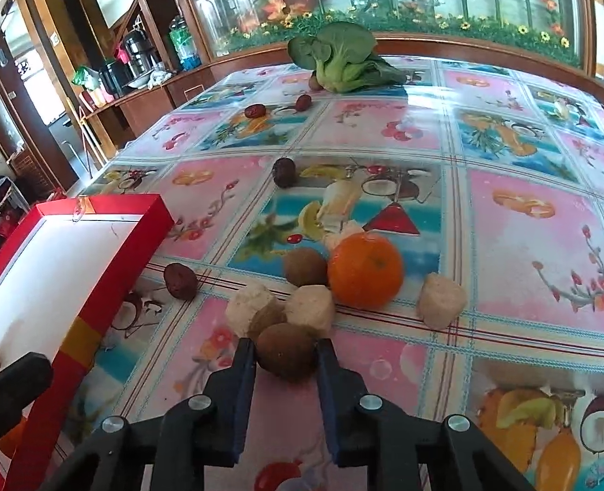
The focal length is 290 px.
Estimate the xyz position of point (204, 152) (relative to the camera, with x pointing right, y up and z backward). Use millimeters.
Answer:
(-108, 106, -305)

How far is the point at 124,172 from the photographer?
0.326m

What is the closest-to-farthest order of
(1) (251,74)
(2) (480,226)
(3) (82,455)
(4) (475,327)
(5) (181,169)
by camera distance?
(3) (82,455)
(4) (475,327)
(2) (480,226)
(5) (181,169)
(1) (251,74)

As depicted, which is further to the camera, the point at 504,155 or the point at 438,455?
the point at 504,155

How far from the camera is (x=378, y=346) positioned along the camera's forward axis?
12.4 cm

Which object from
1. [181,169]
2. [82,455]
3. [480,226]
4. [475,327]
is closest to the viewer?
[82,455]

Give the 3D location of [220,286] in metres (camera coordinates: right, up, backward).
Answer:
(-0.048, -0.024, -0.167)

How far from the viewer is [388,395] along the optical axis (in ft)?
0.352

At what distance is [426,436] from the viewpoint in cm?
6.2

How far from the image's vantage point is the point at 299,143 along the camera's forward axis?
0.891 feet

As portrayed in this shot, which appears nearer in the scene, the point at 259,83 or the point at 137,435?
the point at 137,435

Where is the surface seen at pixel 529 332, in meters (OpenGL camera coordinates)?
(0.114, -0.039, -0.108)

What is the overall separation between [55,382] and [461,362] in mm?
216

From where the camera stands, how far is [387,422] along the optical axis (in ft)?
0.217

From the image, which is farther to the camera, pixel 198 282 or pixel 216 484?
pixel 198 282

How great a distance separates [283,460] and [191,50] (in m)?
1.590

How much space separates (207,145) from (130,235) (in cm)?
18.1

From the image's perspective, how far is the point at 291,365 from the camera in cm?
11.0

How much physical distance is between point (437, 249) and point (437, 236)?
0.034 ft

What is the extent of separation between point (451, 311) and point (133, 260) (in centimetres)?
19.5

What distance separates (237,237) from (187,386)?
103 millimetres

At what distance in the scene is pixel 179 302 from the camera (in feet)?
0.539

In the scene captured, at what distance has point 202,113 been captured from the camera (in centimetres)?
42.4
